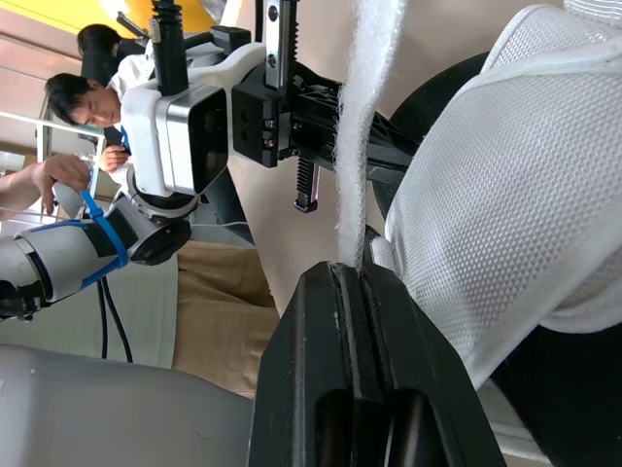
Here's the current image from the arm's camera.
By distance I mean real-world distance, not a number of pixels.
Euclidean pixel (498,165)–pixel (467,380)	7.2 cm
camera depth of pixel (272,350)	6.4 cm
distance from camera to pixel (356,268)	8.6 cm
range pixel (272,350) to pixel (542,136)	9.2 cm
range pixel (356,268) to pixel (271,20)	14.2 cm
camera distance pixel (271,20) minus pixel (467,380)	11.5 cm
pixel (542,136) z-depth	10.3 cm
